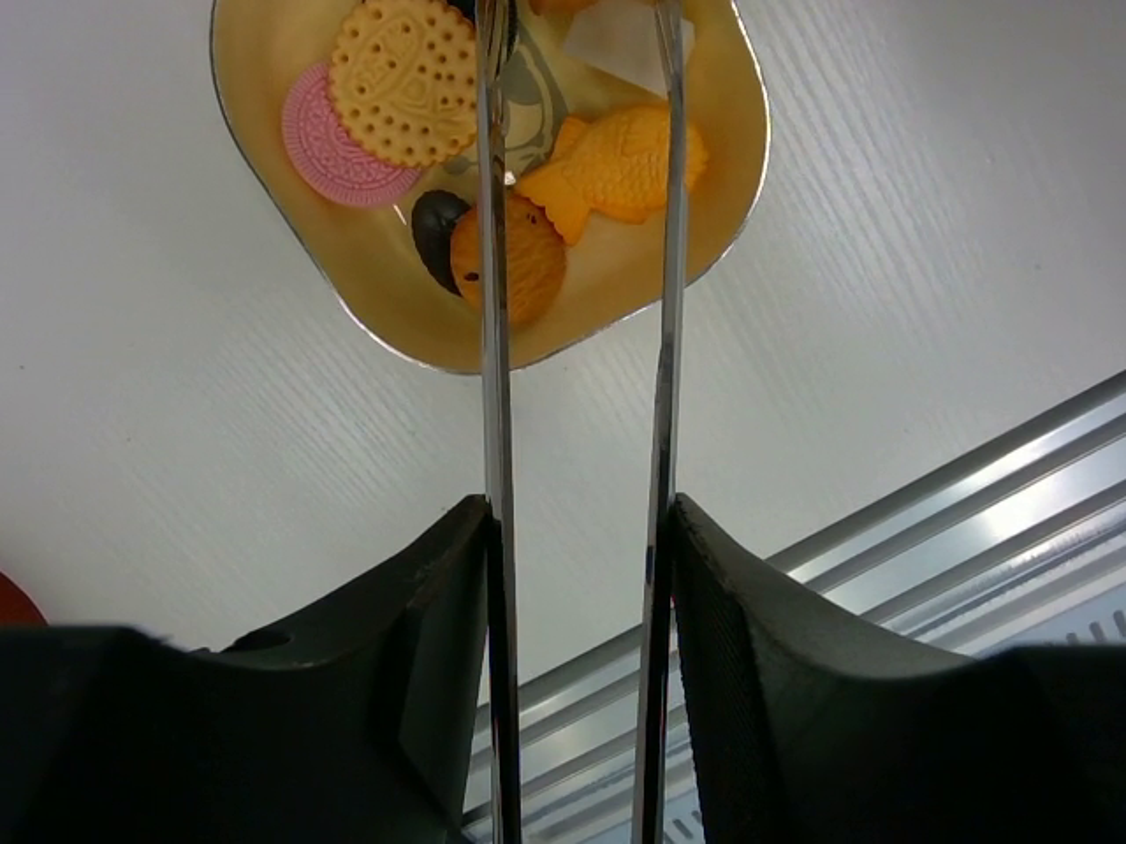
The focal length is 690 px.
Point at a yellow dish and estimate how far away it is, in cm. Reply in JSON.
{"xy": [264, 39], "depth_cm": 19.9}
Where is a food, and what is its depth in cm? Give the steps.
Location: (405, 57)
Opposite edges: (331, 83), (475, 83)
Span in the image = 475 - 331 = 144 px
True span ≈ 4.2 cm
Depth = focal length × true span / span in the image = 690 × 4.2 / 144 = 20.1 cm
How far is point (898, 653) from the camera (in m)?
0.067
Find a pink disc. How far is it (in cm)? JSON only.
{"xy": [345, 174], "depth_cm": 21.5}
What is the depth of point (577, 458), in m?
0.277
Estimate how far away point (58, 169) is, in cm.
23.2
